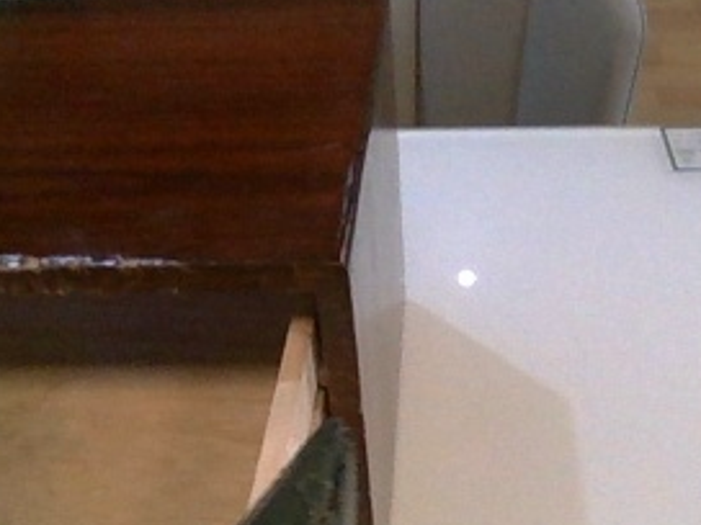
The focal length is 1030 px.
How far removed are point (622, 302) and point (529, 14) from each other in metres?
0.540

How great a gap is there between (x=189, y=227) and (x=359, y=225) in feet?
0.206

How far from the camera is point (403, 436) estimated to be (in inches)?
23.67

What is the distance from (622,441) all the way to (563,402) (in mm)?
45

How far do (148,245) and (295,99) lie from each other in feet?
0.396

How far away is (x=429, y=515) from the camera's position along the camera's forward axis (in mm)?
549

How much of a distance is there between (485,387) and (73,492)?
300 millimetres

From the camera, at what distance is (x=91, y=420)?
428 millimetres

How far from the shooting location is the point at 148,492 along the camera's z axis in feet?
1.292

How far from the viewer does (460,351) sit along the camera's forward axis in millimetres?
662

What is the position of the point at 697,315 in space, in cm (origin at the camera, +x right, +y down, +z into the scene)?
(23.5, 3.6, 67.9)

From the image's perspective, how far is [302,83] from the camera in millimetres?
473

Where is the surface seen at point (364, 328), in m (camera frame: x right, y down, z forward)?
(0.006, 0.026, 0.408)

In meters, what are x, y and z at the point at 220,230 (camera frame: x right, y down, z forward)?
(-0.046, -0.012, 0.376)

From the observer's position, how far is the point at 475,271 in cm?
73.3

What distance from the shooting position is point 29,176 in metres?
0.420

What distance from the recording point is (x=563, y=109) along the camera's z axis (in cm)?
112.2
